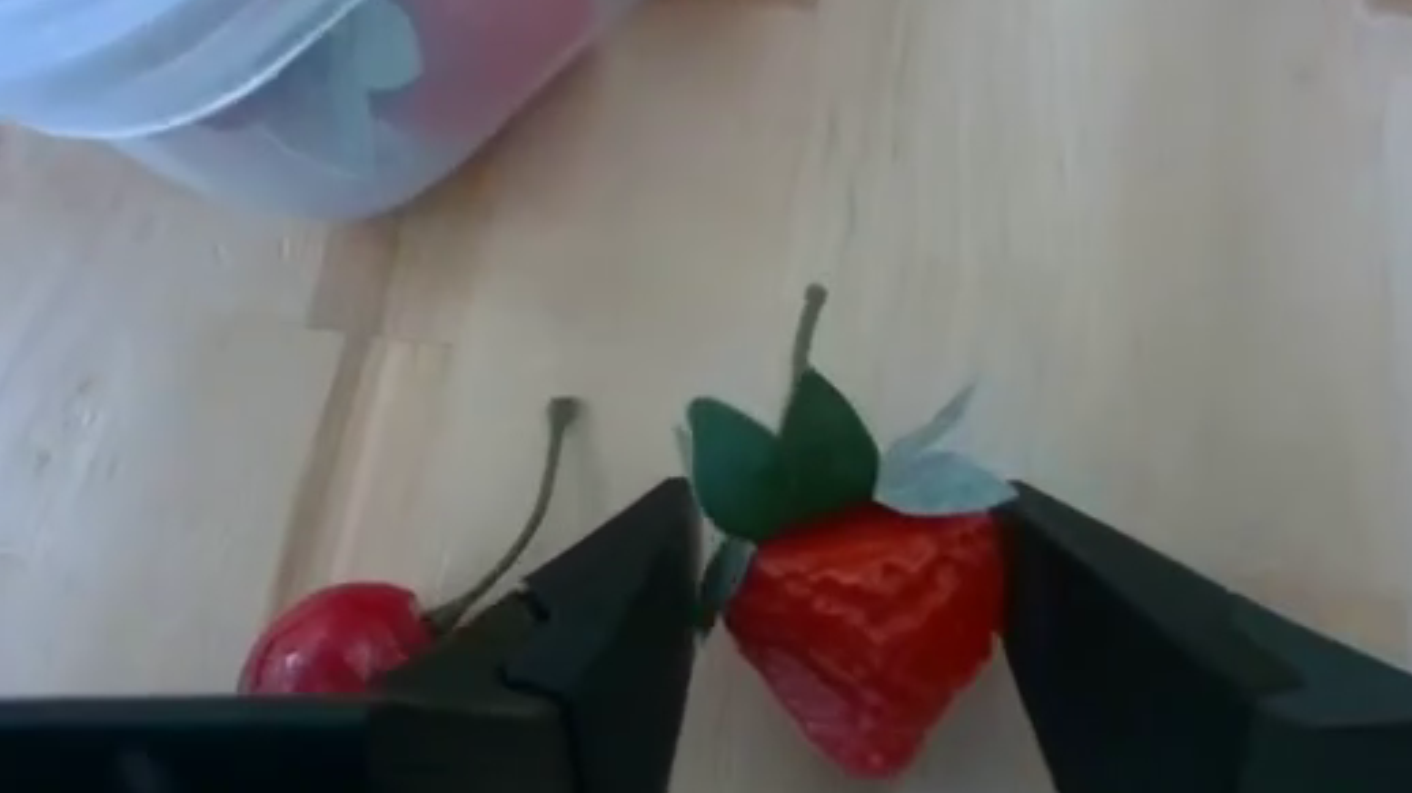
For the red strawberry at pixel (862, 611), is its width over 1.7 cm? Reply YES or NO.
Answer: YES.
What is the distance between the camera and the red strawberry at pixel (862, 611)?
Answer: 10 cm.
